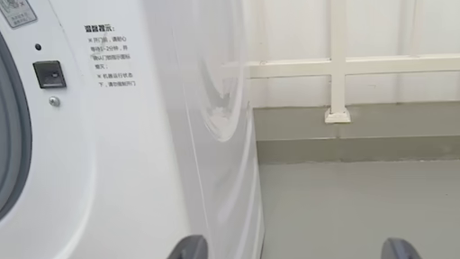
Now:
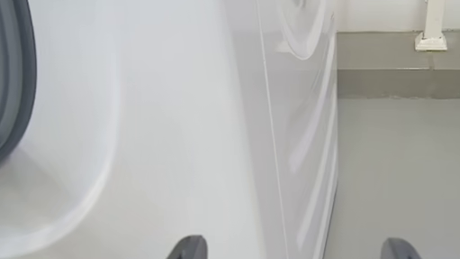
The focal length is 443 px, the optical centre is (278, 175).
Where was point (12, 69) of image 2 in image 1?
[12, 160]
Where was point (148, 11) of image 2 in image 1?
[117, 125]
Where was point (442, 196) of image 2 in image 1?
[350, 242]
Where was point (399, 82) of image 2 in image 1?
[314, 149]
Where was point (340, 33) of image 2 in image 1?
[260, 110]
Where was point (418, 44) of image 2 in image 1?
[326, 118]
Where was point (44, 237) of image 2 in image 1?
out of view
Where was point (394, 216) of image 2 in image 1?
out of view
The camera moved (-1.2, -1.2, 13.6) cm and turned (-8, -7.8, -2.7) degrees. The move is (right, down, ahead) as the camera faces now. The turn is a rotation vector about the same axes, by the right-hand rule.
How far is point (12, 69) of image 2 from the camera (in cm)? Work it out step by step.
Same point in image 1: (12, 160)
Lens distortion: small
With the camera's turn undone = (12, 160) rotated by (8, 7.8, 2.7) degrees = (87, 90)
Disparity in x = 87 - 12 = 75 px
Pixels from centre = 87 - 278 = -191 px
Depth = (focal length × move right - pixels from centre × move ahead) / disparity = (443 × (-1.2) - (-191) × 13.6) / 75 = (-531.6 - (-2597.6)) / 75 = 2066 / 75 = 27.5 cm
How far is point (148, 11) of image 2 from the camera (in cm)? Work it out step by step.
Same point in image 1: (117, 125)
Lens distortion: small
With the camera's turn undone = (117, 125) rotated by (8, 7.8, 2.7) degrees = (183, 58)
Disparity in y = 58 - 11 = 47 px
Pixels from centre = 58 - 175 = -117 px
Depth = (focal length × move down - pixels from centre × move ahead) / disparity = (443 × (-1.2) - (-117) × 13.6) / 47 = (-531.6 - (-1591.2)) / 47 = 1059.6 / 47 = 22.5 cm
